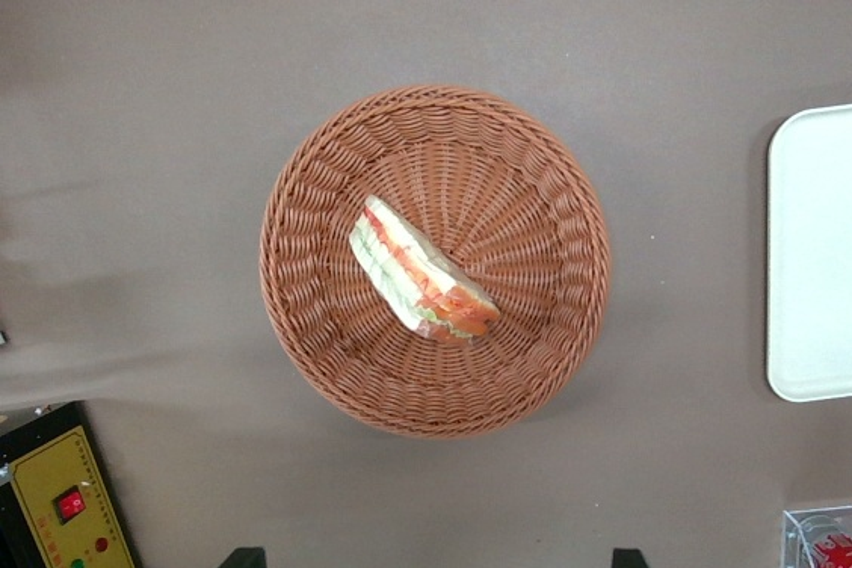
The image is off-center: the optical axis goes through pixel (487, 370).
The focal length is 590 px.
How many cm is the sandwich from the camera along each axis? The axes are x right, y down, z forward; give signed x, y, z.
(-4.9, -7.2, 43.3)
